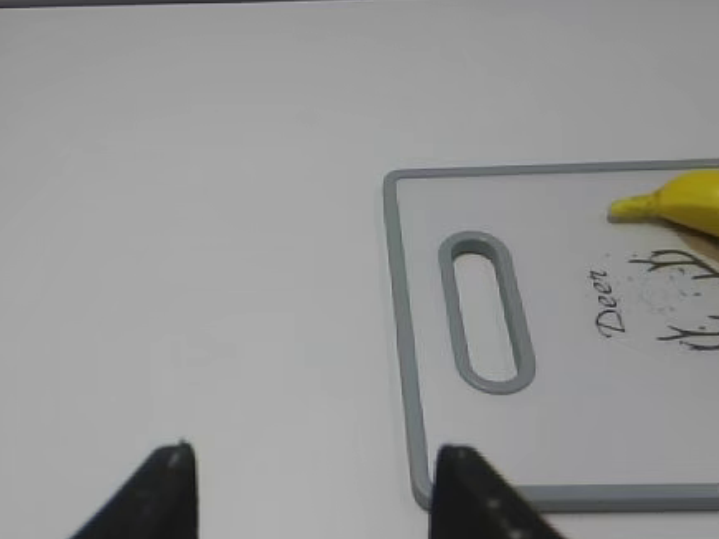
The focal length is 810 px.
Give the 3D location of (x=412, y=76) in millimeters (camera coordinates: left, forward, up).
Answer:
(-38, 597, 139)

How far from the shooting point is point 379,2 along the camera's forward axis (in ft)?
2.194

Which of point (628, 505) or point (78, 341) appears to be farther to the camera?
point (78, 341)

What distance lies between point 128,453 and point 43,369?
0.074 m

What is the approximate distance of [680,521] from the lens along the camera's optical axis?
0.370 meters

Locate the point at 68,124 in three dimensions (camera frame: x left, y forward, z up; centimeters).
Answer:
(20.6, 56.5, 10.2)

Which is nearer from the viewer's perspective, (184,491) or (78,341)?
(184,491)

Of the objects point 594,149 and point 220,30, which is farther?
point 220,30

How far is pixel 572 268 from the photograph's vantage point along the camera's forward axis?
1.518 ft

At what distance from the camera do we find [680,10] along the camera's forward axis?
650mm

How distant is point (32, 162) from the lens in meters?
0.536

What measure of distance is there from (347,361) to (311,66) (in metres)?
0.272

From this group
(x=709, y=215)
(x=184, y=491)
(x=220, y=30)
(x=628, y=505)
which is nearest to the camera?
(x=184, y=491)

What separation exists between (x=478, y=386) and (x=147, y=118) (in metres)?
0.310

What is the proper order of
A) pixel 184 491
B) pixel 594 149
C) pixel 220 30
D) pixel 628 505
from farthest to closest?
pixel 220 30, pixel 594 149, pixel 628 505, pixel 184 491

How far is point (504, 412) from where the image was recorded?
40.0cm

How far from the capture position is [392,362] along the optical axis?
0.424 meters

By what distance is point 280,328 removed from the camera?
1.441 ft

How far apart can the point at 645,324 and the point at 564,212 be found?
8.9cm

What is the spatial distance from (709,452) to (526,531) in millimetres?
331

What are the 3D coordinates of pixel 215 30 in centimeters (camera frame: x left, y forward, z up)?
(11.4, 64.4, 18.9)

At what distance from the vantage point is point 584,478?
1.238 feet

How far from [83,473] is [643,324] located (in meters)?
0.293
